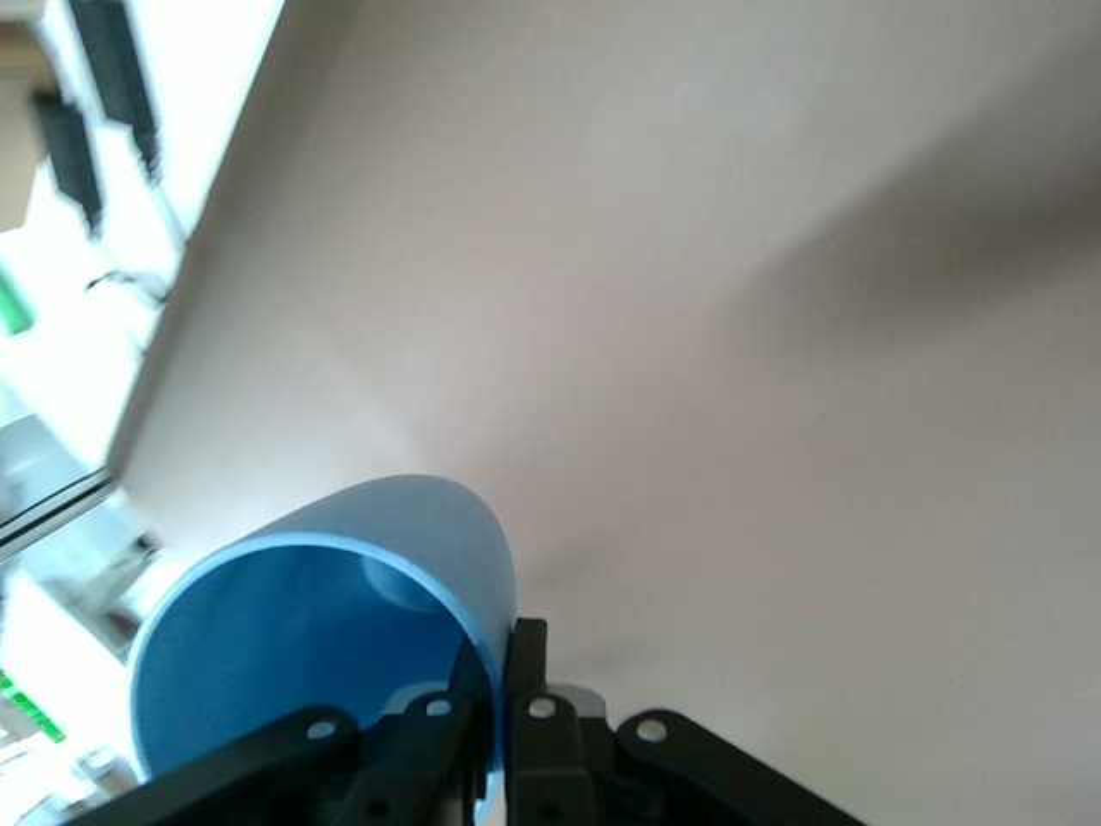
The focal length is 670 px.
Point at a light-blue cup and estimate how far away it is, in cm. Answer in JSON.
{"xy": [346, 606], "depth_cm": 21.5}
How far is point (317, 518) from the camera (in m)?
0.141
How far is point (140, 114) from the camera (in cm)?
60.2
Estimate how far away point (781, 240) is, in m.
0.389
